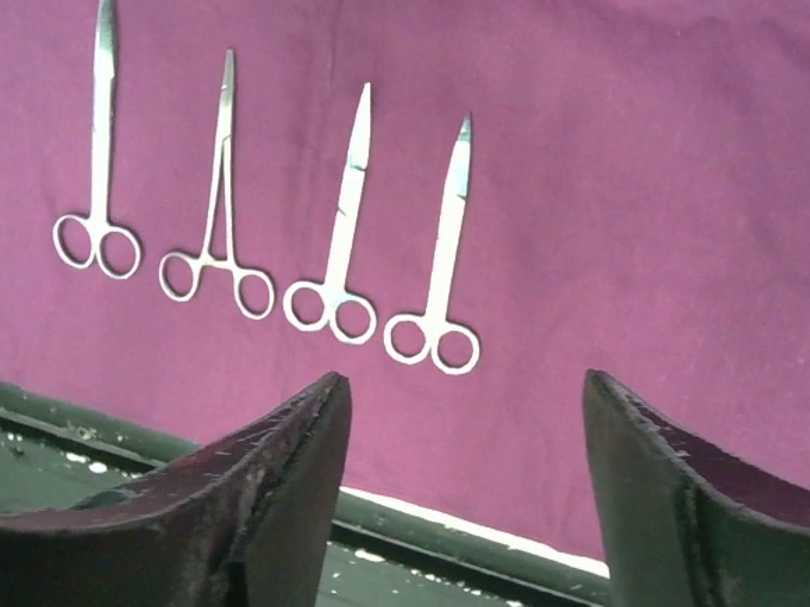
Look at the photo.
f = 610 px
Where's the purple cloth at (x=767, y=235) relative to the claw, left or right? right
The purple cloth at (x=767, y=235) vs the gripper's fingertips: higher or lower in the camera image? higher
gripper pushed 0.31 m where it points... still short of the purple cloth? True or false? false
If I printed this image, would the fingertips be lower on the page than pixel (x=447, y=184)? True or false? true
